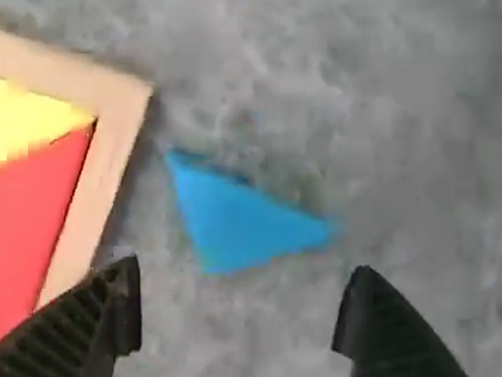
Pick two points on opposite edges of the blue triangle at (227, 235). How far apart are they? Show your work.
True size ≈ 2.5 cm
Opposite edges: (209, 272), (253, 186)
Size in pixels = √((253 − 209)² + (272 − 186)²) = 97 px
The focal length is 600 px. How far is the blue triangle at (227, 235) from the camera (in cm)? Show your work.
Depth = focal length × true size ÷ size in pixels = 600 × 2.5 ÷ 97 = 15.5 cm
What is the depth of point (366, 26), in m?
0.144
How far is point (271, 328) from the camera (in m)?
0.168
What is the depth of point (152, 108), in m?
0.148
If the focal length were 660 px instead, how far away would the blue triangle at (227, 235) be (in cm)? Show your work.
Depth = focal length × true size ÷ size in pixels = 660 × 2.5 ÷ 97 = 17.0 cm
